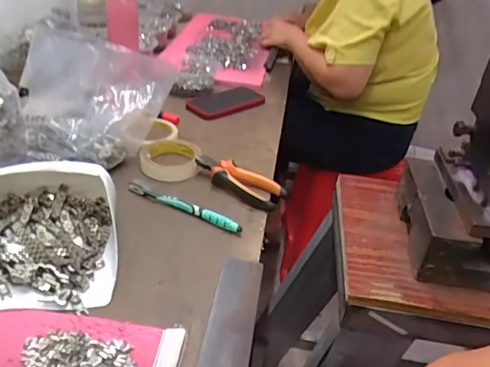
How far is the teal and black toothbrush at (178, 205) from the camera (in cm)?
63.9
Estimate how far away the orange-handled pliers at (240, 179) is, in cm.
69.4
